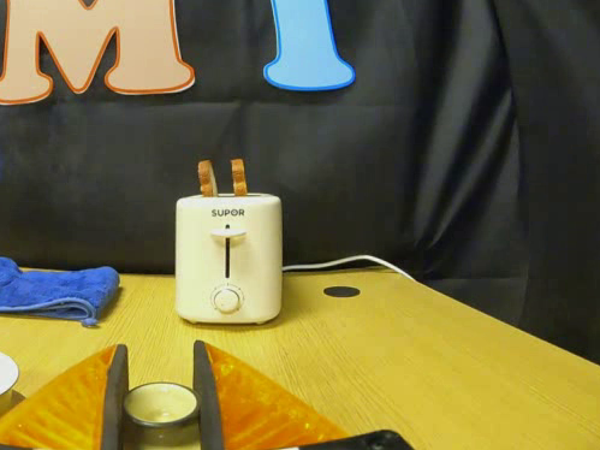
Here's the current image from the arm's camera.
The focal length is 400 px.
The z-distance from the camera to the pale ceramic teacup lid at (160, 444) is 10 centimeters.
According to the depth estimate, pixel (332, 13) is 63 centimeters from the camera.
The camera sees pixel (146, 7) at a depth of 55 centimeters.
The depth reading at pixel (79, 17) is 52 centimeters.
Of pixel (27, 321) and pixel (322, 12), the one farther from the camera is pixel (322, 12).
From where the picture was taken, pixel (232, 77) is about 62 centimeters away.
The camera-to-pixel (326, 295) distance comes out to 59 centimeters.
